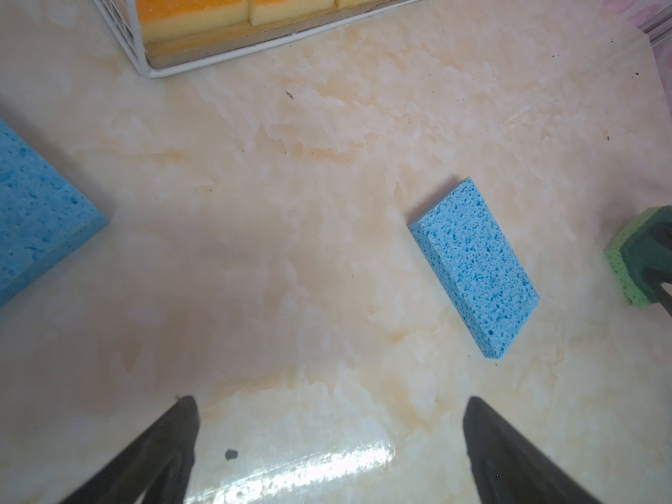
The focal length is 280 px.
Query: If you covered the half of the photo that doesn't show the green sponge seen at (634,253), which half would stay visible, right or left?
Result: right
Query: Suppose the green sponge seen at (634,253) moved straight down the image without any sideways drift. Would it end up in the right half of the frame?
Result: yes
